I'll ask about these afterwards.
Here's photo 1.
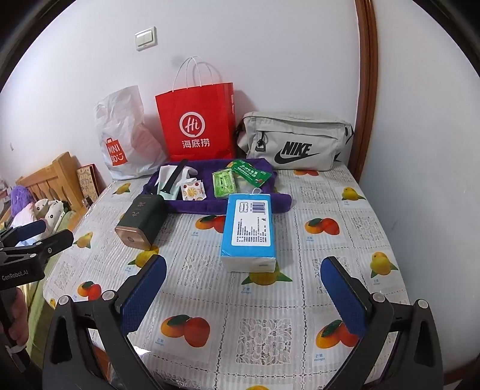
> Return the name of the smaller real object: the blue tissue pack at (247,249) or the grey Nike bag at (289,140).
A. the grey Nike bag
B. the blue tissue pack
B
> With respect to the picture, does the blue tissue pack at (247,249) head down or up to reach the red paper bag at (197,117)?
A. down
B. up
B
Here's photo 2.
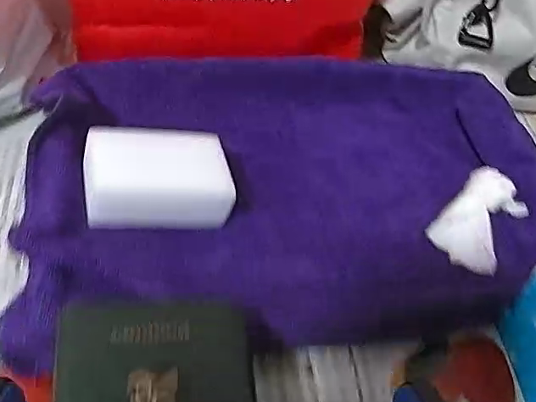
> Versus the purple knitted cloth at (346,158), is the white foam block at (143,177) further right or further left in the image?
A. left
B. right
A
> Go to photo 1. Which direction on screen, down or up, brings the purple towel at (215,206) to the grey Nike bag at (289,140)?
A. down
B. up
B
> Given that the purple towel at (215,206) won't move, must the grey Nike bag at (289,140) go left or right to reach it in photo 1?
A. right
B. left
B
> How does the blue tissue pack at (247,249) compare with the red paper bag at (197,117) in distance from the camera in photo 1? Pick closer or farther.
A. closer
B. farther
A
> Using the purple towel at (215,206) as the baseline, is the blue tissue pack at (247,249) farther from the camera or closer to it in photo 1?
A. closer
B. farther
A
